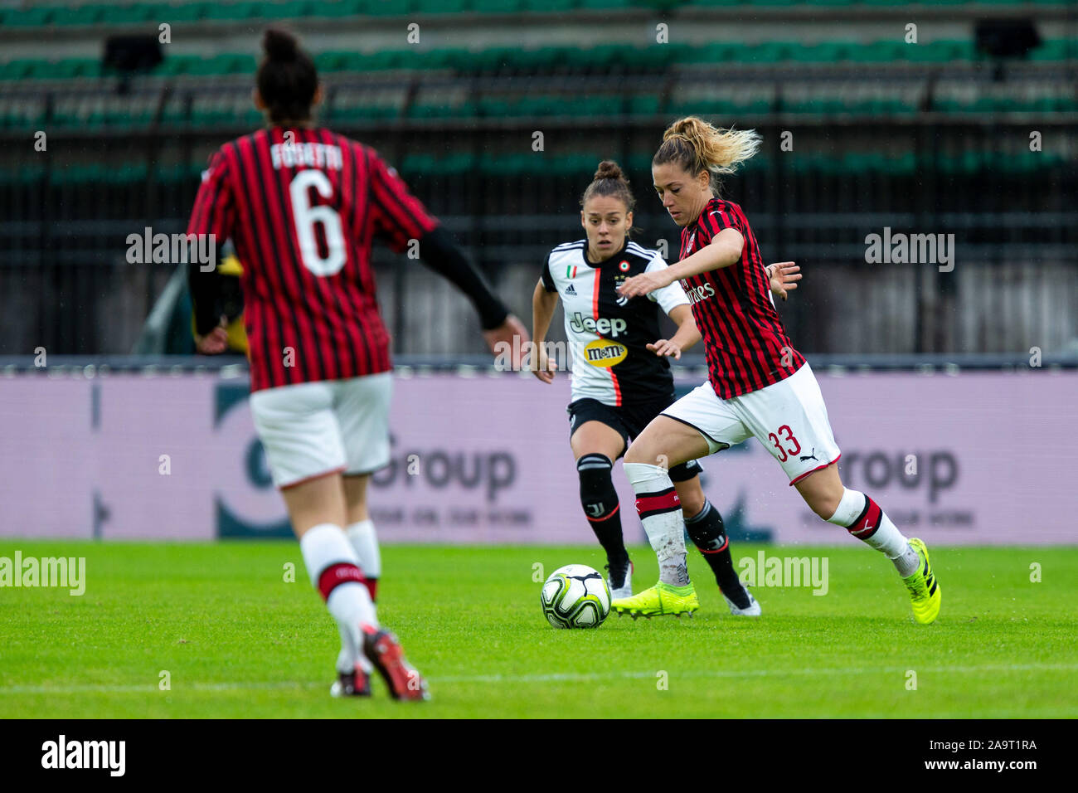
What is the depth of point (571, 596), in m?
12.906
